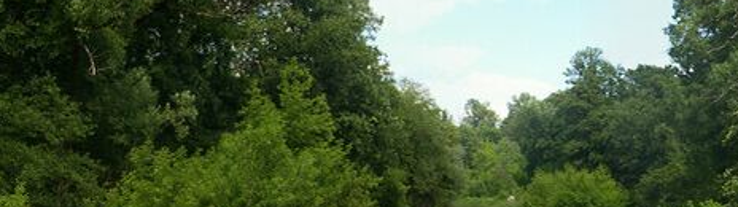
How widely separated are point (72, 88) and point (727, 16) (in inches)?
926

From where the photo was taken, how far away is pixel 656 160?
6868 cm

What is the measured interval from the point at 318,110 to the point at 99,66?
10520 millimetres

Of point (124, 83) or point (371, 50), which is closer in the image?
point (124, 83)

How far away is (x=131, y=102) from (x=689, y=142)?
2831 centimetres

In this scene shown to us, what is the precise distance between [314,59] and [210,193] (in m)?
21.7

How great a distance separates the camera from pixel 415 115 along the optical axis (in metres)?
53.4

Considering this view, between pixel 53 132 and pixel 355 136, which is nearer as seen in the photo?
pixel 53 132

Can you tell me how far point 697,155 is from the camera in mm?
45557

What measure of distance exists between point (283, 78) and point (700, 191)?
16.8m

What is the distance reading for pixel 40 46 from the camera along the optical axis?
97.0 ft

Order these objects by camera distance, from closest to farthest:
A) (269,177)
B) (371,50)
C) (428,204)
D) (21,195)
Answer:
(21,195)
(269,177)
(371,50)
(428,204)

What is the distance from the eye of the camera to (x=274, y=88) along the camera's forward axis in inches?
1691

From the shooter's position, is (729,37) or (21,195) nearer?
(21,195)

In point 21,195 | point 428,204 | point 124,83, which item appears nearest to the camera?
point 21,195

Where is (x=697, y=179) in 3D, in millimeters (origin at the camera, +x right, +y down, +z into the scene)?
(13525, 3099, 44016)

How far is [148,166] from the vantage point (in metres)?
26.8

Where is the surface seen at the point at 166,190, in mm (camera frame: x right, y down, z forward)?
(-4232, 1827, 23235)

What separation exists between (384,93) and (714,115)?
1420 cm

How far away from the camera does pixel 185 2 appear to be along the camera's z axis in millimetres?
32327

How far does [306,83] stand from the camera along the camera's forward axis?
38920 millimetres

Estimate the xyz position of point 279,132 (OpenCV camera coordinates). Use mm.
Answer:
(-2346, 783, 29000)

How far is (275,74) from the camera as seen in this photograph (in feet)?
141
